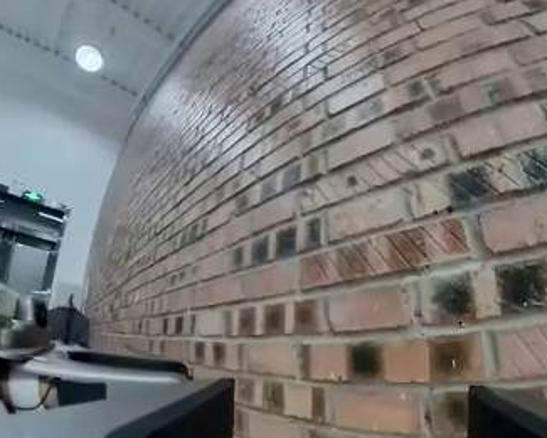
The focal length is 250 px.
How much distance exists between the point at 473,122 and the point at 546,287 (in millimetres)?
213

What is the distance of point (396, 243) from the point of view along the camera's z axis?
0.27 meters

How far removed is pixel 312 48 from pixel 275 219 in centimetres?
47.6

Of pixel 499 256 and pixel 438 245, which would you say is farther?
pixel 438 245

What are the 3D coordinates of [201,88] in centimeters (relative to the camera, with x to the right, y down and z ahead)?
(-39.5, -67.5, 133.1)

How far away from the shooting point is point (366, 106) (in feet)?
1.28

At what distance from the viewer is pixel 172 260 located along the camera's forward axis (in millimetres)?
777

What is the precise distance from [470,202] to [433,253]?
0.229 ft

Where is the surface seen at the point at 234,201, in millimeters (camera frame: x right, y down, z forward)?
(-87, -40, 593)

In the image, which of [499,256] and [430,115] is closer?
[499,256]

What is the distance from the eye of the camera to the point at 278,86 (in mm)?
648

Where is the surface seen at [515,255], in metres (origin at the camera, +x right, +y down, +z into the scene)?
(0.223, 0.027, 0.167)

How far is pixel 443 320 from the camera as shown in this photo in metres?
0.20

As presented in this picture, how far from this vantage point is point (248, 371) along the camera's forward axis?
38.5 cm

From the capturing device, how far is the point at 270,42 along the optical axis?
860mm

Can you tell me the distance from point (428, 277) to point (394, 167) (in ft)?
0.51

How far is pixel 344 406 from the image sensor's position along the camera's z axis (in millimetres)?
243

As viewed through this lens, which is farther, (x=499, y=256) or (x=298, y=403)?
(x=298, y=403)

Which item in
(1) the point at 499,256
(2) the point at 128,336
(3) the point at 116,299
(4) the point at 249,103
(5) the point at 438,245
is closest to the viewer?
(1) the point at 499,256

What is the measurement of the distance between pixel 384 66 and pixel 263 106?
34.3 cm

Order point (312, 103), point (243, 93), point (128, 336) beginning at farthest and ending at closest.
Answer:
point (128, 336) → point (243, 93) → point (312, 103)

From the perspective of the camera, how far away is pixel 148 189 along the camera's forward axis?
135.8cm

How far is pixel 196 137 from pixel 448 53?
89.4 cm
